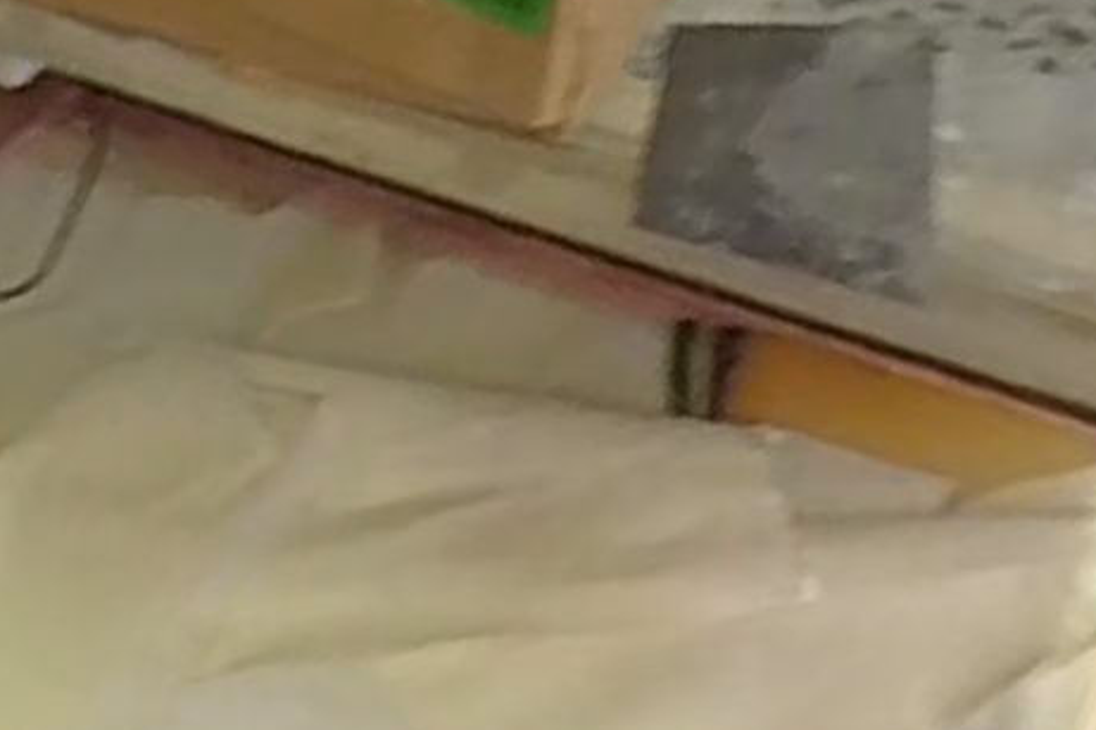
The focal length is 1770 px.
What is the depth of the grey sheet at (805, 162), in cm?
61.9
